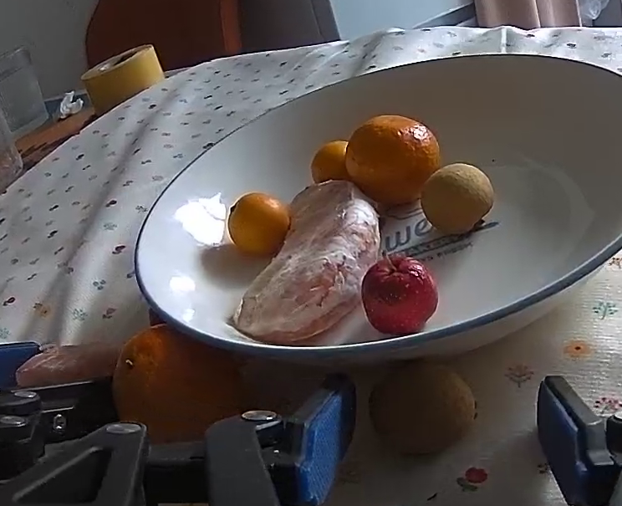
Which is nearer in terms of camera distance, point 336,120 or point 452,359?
point 452,359

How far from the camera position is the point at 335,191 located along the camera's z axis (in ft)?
0.820

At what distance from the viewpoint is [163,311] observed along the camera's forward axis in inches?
7.45

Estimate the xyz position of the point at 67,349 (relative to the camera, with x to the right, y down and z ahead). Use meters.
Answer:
(-0.095, 0.036, 0.226)

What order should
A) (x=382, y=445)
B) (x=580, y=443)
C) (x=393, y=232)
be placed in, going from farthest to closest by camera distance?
1. (x=393, y=232)
2. (x=382, y=445)
3. (x=580, y=443)

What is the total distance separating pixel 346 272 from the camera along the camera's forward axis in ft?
0.673

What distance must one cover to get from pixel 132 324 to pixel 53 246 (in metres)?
0.132

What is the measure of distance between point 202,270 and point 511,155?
0.138 metres

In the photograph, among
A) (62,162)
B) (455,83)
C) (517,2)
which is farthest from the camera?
(517,2)

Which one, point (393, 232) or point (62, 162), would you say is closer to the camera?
point (393, 232)

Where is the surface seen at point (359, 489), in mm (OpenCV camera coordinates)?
(11, 63, 159)

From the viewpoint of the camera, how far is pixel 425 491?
152 millimetres

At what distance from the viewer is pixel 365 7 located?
1.013 m

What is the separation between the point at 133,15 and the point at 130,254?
1.043m

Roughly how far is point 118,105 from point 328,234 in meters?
0.418

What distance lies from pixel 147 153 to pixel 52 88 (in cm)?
102.7

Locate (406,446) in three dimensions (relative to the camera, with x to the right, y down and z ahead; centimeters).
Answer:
(2.4, 5.1, 15.8)

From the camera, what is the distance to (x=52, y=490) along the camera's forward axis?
0.079 meters

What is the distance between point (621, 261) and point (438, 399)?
9.1 centimetres

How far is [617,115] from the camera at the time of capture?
21.6 cm

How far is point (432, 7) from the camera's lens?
108.6 cm

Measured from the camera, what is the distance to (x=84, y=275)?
0.998 ft

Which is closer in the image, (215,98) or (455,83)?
(455,83)
